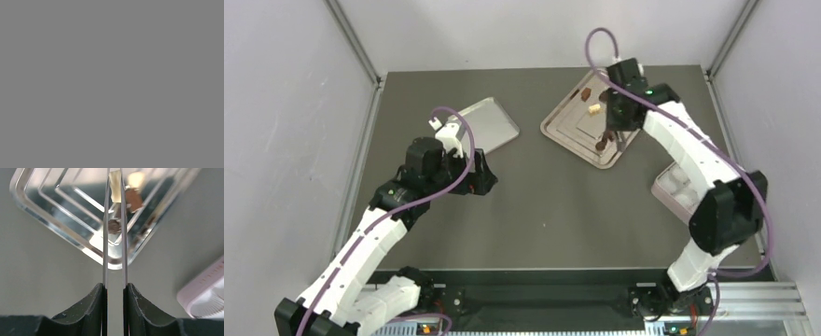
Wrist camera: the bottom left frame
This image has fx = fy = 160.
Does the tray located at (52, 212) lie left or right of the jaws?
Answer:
Left.
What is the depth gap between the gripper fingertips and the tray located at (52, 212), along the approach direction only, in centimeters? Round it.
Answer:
18 centimeters.
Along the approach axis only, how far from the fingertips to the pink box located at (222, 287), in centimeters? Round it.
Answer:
8 centimeters.
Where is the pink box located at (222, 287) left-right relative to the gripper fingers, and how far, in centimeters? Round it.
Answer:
21 centimeters right.
